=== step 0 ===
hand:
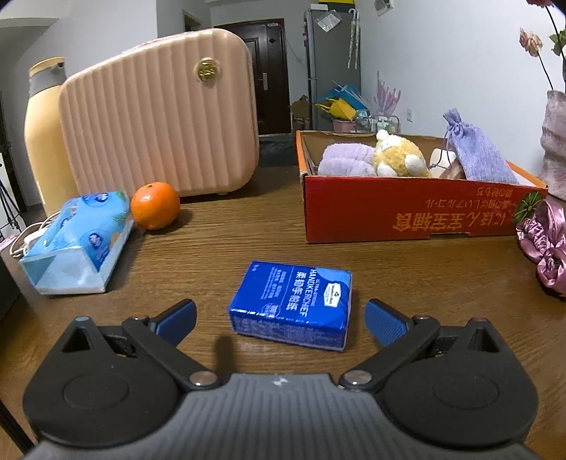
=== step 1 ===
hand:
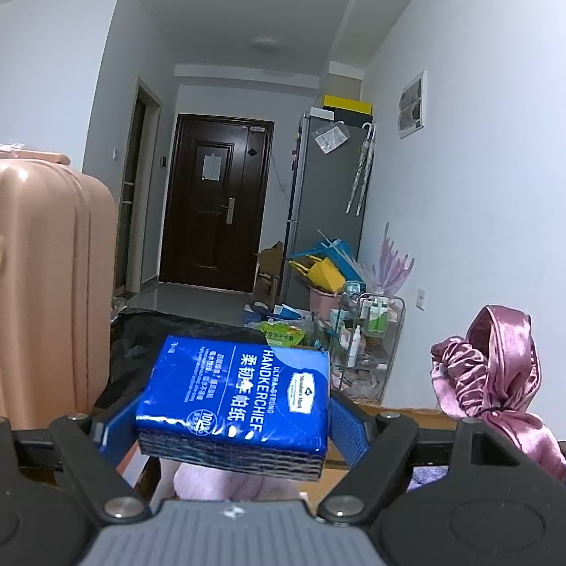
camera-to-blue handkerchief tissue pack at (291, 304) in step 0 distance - 157 millimeters
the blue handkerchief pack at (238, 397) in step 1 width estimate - 67 millimeters
